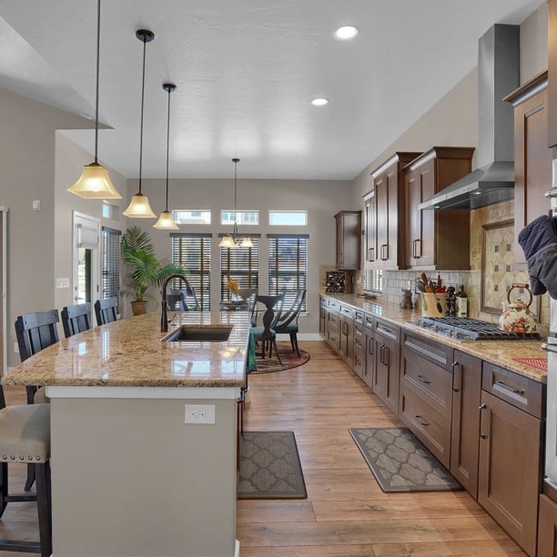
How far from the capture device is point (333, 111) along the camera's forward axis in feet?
14.1

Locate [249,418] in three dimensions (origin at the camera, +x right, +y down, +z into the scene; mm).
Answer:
(-261, 1270, 3649)

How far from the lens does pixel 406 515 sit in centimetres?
227

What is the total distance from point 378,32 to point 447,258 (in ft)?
6.00

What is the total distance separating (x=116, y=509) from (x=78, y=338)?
3.96 feet

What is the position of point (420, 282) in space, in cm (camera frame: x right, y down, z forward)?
(136, 4, 388)

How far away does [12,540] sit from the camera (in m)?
1.99

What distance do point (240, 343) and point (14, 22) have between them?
2.70 m

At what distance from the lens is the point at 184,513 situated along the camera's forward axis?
1.73 m

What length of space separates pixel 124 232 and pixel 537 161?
6.64 m

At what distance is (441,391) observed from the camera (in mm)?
2629

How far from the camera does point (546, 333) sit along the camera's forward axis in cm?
248

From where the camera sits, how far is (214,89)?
3.79 meters

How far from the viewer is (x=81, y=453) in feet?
5.59

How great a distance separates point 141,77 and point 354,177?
458 centimetres

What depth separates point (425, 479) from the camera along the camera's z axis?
2644mm

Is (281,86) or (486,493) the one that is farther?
(281,86)

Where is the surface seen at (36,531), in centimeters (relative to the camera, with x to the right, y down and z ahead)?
(-127, 132, 209)

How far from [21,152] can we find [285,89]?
11.1 ft

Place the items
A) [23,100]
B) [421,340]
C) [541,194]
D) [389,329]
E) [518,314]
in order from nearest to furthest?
[541,194] < [518,314] < [421,340] < [389,329] < [23,100]

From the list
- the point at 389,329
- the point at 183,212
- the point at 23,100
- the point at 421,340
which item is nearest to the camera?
the point at 421,340

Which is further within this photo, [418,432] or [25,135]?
[25,135]

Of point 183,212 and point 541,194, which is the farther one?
point 183,212
